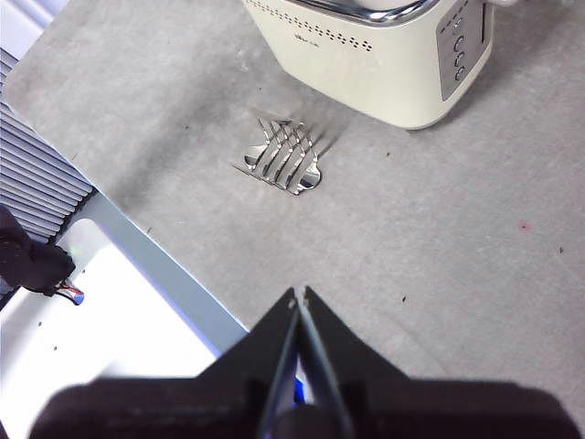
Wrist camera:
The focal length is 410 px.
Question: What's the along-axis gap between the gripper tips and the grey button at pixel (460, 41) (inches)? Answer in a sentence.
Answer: The gripper's remaining advance to be level with the grey button at pixel (460, 41) is 11.4 inches.

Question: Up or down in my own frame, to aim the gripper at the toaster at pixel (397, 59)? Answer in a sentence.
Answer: In the gripper's own frame, the vertical direction toward the toaster at pixel (397, 59) is up.

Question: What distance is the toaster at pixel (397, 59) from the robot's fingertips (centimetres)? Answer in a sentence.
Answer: Measured from the fingertips, the toaster at pixel (397, 59) is 28.9 centimetres away.

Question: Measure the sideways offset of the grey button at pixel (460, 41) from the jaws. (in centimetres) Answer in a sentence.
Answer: Compared with the fingertips, the grey button at pixel (460, 41) sits off to the side by 14.0 centimetres to the right.

